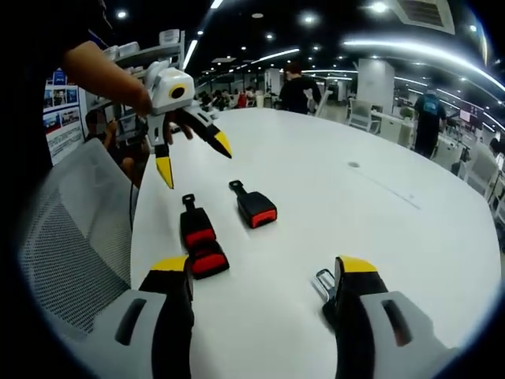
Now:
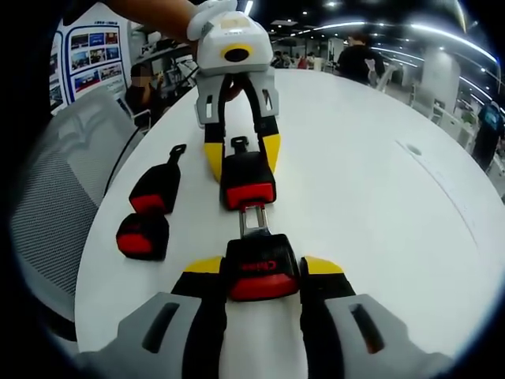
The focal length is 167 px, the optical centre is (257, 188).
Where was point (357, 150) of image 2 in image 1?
[311, 177]
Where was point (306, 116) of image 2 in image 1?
[270, 160]
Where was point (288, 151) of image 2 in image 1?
[269, 188]
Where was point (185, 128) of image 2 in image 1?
[178, 180]
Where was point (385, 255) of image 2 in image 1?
[346, 229]
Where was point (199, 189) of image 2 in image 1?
[224, 223]
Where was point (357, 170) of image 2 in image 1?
[315, 190]
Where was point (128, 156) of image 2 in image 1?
[133, 208]
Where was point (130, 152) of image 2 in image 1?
[134, 205]
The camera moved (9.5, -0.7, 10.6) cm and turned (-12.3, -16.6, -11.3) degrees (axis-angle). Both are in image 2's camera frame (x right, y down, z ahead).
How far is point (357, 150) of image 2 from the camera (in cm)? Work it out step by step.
In image 1: (311, 177)
Lens distortion: too large to triangulate
Depth ≈ 23.4 cm
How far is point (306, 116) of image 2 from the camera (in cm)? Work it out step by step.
In image 1: (270, 160)
Lens distortion: too large to triangulate
Depth ≈ 32.7 cm
